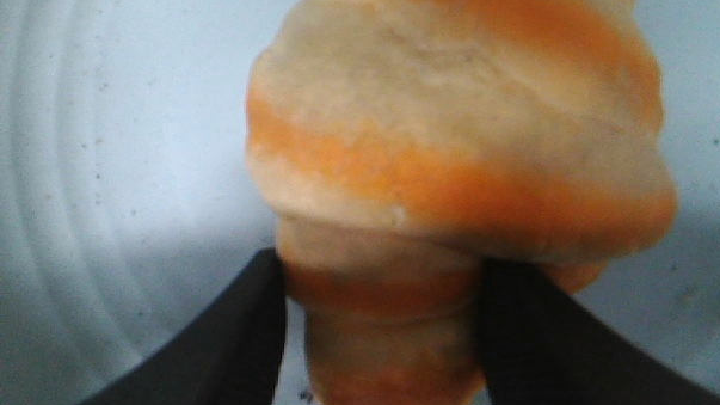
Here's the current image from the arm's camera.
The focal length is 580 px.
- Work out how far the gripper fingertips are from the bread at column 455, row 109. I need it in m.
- 0.046 meters
